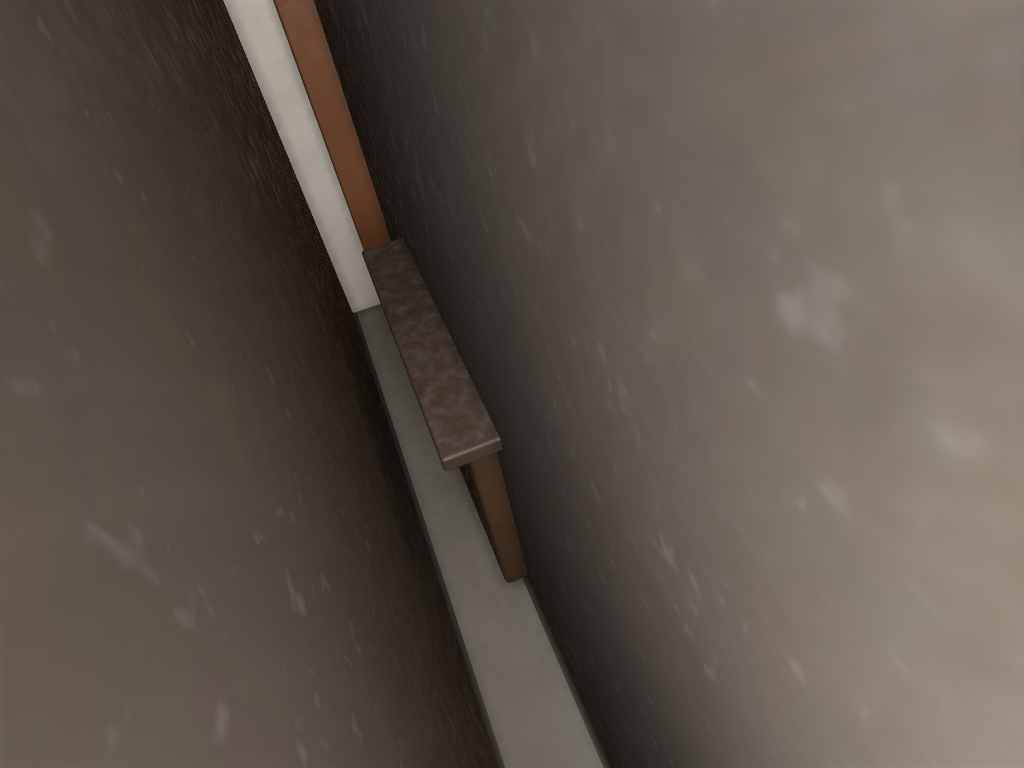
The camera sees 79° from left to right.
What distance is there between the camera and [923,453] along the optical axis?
219 mm

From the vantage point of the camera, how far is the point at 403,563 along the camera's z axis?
4.348 feet

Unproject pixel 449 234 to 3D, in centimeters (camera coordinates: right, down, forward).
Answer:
(-11.0, -26.4, 109.4)

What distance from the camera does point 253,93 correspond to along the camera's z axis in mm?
2057

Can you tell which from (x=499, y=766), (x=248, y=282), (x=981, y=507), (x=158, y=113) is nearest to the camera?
(x=981, y=507)

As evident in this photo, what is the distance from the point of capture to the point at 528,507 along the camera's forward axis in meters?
1.422

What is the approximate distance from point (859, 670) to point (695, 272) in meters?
0.217

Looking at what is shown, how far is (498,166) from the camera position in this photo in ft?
2.043

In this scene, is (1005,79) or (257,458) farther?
(257,458)

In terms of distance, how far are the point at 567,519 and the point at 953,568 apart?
76.9cm

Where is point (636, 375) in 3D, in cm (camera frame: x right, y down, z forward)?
(9.3, -0.6, 46.2)

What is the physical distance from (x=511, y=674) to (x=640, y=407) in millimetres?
1742

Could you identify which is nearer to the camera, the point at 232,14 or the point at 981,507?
the point at 981,507

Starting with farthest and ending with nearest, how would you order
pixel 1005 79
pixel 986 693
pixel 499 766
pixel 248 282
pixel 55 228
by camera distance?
pixel 499 766
pixel 248 282
pixel 55 228
pixel 986 693
pixel 1005 79

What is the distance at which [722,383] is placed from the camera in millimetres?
340

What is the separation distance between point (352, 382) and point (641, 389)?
54.23 inches

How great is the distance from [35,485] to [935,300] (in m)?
0.315

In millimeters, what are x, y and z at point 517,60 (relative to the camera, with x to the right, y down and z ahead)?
(4, -243, 465)

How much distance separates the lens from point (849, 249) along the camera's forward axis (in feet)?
0.716

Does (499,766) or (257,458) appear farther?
(499,766)

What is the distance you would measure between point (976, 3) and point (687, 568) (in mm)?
433

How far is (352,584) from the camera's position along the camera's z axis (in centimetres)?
72.1

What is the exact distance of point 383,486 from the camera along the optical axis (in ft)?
4.960
